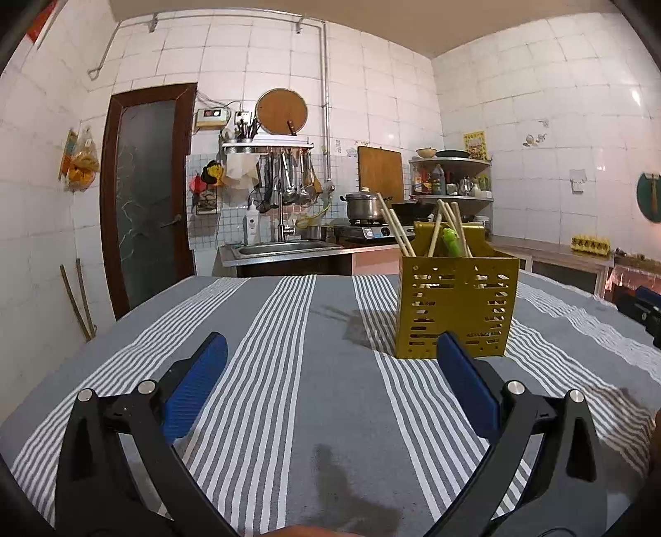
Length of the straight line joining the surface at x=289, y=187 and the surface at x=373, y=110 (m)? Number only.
1.04
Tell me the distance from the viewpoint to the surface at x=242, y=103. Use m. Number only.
1.38
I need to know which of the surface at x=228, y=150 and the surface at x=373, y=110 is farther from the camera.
surface at x=373, y=110
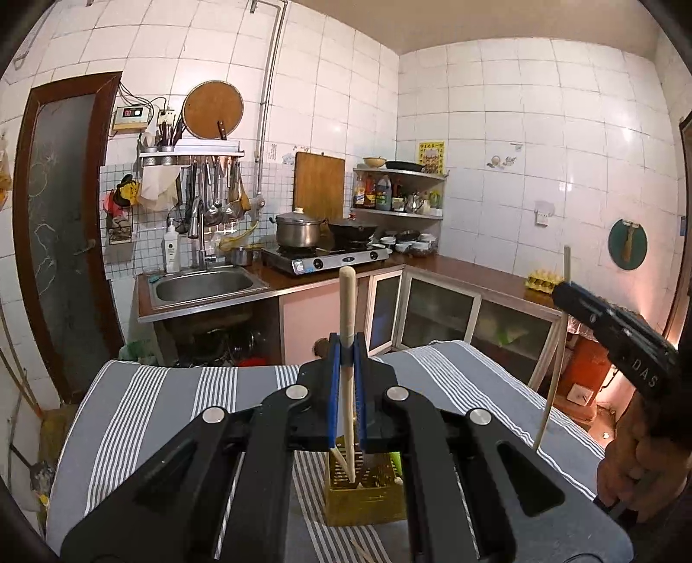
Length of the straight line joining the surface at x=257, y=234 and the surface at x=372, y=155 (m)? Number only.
1.19
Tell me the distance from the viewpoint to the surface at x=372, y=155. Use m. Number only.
2.07
